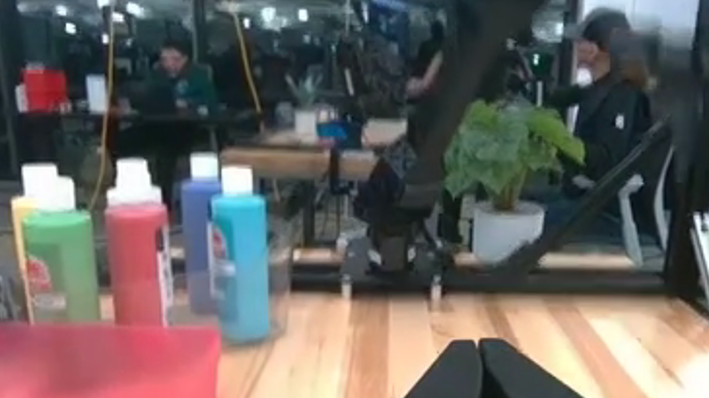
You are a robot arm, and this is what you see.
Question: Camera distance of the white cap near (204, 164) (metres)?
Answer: roughly 0.665 metres

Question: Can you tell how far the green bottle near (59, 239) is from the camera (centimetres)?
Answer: roughly 49.2 centimetres

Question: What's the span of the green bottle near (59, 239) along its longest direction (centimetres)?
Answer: roughly 11.1 centimetres

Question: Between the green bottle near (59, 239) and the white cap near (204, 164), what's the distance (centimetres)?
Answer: roughly 20.0 centimetres

